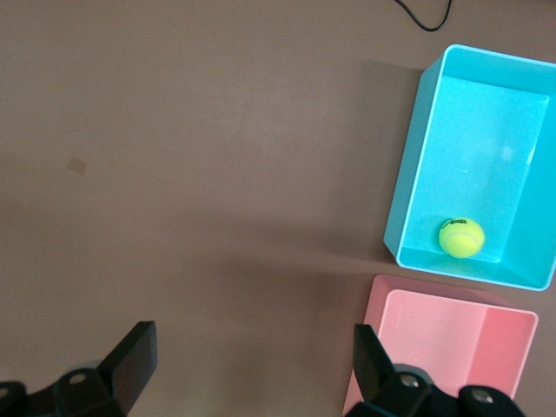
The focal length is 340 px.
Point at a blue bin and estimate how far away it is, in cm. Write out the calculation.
Pixel: (407, 187)
Opposite edges: (464, 278), (507, 55)
Apparent size = √((507 − 464)² + (278 − 55)²) = 227 px
Actual size ≈ 32.0 cm
Depth = focal length × actual size ÷ apparent size = 340 × 32.0 ÷ 227 = 47.9 cm
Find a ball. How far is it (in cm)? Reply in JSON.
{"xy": [460, 237], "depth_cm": 53.9}
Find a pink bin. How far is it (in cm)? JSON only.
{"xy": [452, 335], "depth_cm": 62.0}
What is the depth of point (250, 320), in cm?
62.0
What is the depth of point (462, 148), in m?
0.571
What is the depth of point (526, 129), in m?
0.565
